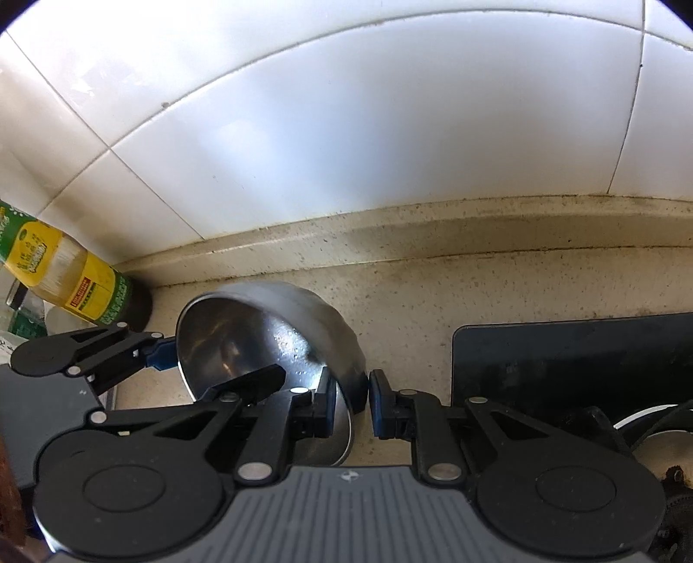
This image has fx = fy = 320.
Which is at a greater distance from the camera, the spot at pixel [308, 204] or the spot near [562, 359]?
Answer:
spot at pixel [308, 204]
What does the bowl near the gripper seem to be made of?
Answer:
Shiny metal, likely steel
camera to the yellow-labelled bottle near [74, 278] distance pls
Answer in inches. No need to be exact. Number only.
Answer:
9
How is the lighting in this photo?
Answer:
The scene is brightly lit, with soft reflections on the white wall tiles.
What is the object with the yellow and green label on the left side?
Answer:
It is a bottle with dark liquid in it.
